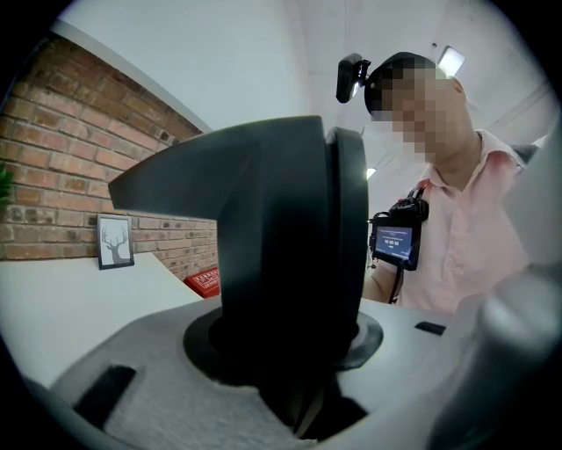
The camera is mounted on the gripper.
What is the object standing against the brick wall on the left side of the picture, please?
A framed deer picture.
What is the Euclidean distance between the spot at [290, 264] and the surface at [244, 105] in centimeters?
The distance is about 92.3 centimetres.
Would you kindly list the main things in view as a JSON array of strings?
["black gripper", "person in a pink shirt", "cap", "head-mounted device", "device with a lit screen", "framed deer picture", "brick wall", "red object", "white surface", "ceiling light"]
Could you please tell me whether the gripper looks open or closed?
It looks closed.
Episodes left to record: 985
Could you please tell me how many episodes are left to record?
985 episodes
